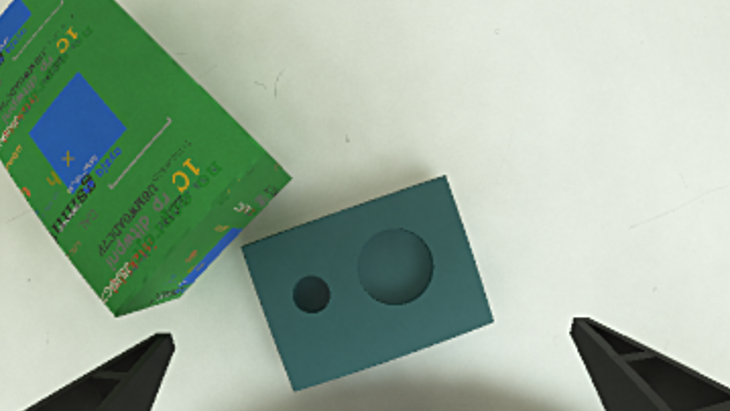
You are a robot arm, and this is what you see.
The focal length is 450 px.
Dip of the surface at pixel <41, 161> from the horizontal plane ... 0°
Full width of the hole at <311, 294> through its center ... 1.0 cm
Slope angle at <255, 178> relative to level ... 89°
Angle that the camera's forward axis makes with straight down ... 5°
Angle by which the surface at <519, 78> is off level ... 0°
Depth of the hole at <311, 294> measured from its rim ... 0.8 cm
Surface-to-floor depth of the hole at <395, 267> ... 0.4 cm
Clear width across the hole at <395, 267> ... 2.1 cm
